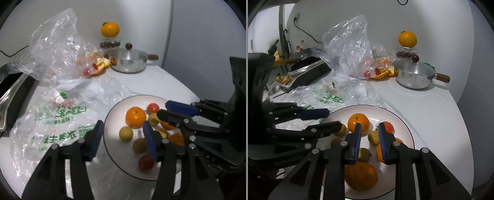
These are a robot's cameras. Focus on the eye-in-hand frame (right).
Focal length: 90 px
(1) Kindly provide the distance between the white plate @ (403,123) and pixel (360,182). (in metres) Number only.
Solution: 0.12
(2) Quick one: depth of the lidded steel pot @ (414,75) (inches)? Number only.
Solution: 10
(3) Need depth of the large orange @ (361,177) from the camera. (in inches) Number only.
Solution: 3
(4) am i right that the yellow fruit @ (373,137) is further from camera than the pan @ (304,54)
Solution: no
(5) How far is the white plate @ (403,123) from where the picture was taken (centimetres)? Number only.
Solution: 16
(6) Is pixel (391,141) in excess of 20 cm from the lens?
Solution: no
